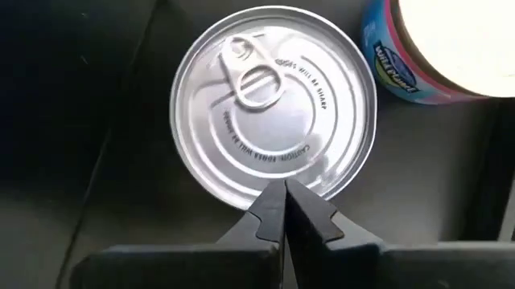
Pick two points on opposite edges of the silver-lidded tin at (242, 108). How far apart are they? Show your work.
Actual size ≈ 10.3 cm
Endpoints: (169, 118), (375, 92)
Size in the image = √((375 − 169)² + (118 − 92)²) = 208 px
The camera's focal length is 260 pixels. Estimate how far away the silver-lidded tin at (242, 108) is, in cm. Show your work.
Depth = focal length × actual size / size in the image = 260 × 10.3 / 208 = 12.9 cm
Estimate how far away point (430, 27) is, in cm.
10.0
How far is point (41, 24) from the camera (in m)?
0.139
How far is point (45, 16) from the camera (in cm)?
13.9
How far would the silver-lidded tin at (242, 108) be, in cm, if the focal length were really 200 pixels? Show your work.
Depth = focal length × actual size / size in the image = 200 × 10.3 / 208 = 9.9 cm
